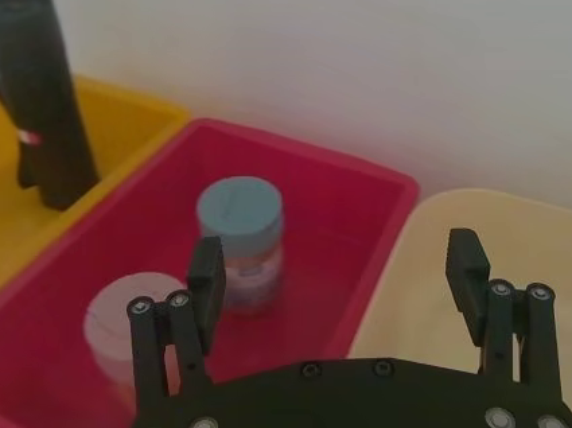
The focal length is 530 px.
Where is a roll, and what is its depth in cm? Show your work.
Location: (31, 96)
Opposite edges: (1, 104), (73, 83)
Apparent span = sqrt((73 - 1)^2 + (104 - 83)^2) = 75 px
Physical span: about 4.7 cm
Depth = focal length * physical span / apparent span = 530 * 4.7 / 75 = 33.2 cm
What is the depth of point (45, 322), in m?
0.296
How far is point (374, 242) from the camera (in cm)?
38.4
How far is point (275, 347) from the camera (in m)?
0.329
